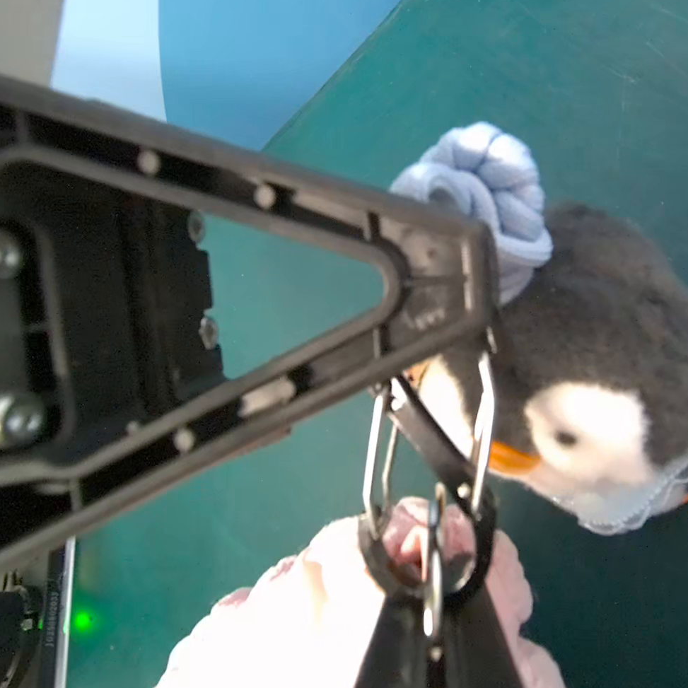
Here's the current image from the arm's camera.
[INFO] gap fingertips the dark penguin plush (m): 0.06
